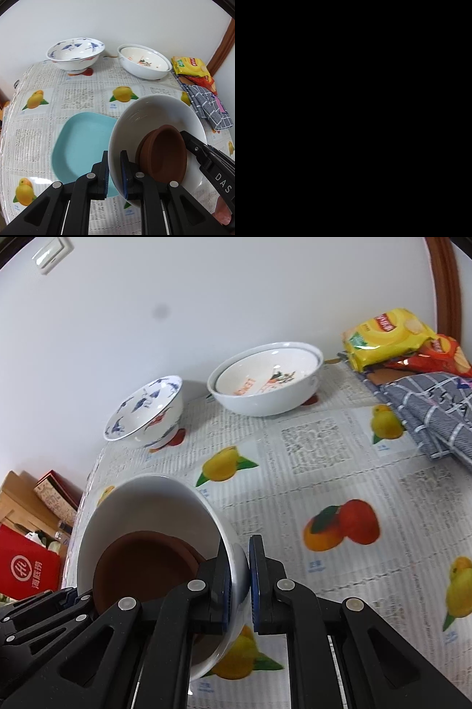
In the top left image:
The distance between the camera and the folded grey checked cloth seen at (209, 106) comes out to 28.0 cm.
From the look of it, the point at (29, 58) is 31.0 cm from the camera.
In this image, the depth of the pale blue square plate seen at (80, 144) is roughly 19.4 cm.
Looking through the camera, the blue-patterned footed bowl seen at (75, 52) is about 33.3 cm away.
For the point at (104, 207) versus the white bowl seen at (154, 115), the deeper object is the point at (104, 207).
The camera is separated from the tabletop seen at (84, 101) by 26.3 cm.
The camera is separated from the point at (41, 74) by 29.7 cm.
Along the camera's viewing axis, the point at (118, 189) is 7.9 cm out.
